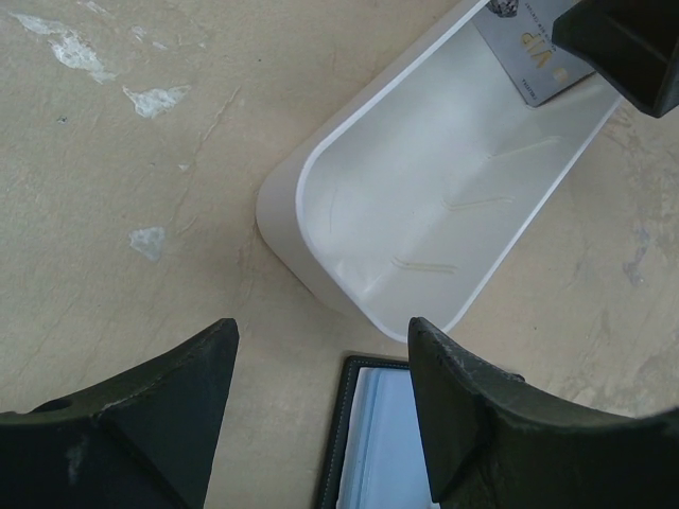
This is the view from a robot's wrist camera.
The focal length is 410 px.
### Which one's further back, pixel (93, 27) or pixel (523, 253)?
pixel (523, 253)

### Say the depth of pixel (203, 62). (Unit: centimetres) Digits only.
21.4

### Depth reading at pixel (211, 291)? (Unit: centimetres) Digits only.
22.0

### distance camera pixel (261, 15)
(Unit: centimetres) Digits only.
22.6

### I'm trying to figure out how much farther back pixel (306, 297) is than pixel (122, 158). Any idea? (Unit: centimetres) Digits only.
4.5

